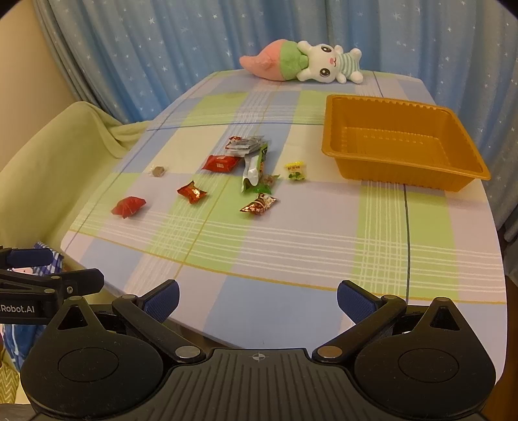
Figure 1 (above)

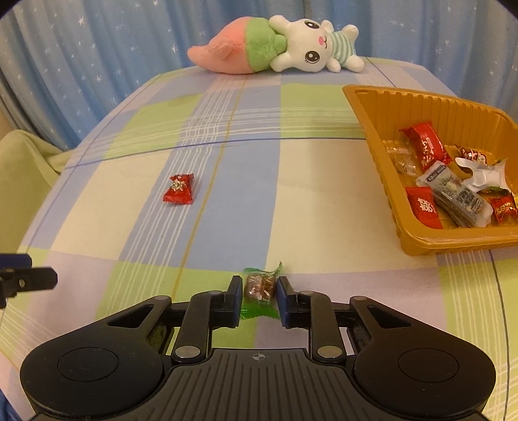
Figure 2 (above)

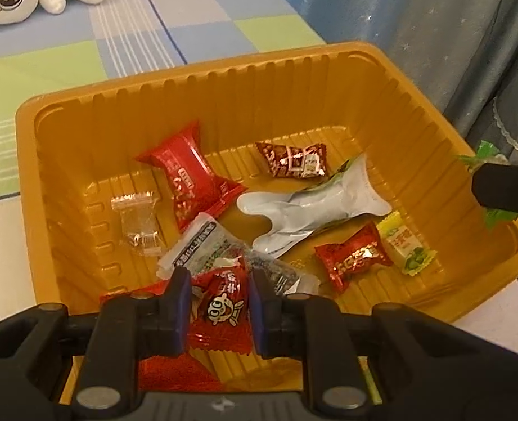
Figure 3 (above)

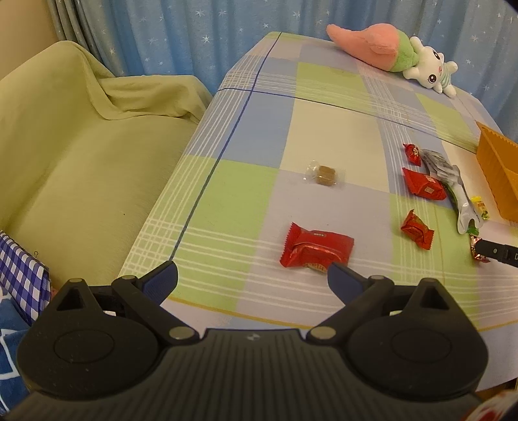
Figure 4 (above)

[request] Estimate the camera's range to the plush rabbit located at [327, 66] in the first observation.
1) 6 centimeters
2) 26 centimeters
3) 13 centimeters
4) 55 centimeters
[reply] 4
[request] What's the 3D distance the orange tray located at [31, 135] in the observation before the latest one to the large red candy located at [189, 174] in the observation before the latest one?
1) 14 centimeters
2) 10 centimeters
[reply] 2
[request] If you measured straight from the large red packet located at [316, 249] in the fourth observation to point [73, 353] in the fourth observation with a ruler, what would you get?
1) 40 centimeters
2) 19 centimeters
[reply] 2
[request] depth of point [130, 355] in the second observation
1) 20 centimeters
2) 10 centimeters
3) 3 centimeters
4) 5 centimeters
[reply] 4
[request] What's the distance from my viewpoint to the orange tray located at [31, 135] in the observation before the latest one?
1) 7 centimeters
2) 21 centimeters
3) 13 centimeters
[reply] 2
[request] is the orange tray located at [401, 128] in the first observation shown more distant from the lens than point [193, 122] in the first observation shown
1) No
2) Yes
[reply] 1
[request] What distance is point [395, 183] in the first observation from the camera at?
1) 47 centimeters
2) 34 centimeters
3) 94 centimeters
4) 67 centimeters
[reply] 2
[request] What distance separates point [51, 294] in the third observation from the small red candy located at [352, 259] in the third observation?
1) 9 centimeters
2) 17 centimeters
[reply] 2
